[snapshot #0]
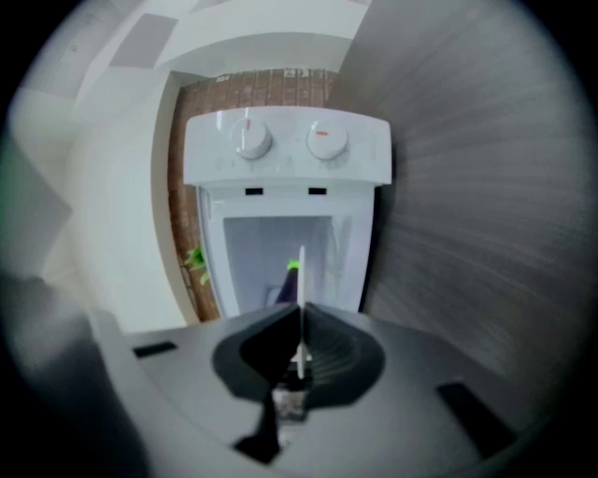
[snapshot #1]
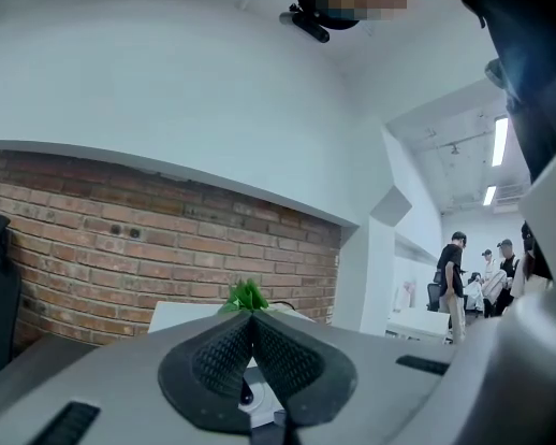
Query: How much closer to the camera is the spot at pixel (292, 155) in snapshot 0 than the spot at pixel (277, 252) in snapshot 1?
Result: 24.1 inches
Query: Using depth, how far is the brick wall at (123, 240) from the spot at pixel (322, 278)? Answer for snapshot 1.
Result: 37.6 inches
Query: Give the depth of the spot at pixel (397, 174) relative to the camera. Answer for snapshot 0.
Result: 5.9 inches
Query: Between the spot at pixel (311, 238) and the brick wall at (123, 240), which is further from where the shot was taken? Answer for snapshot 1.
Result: the spot at pixel (311, 238)
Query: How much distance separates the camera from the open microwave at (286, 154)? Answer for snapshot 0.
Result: 5.1 inches
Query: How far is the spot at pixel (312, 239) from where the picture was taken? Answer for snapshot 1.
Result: 34.7 inches
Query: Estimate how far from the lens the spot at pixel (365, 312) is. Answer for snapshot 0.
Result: 8.8 inches
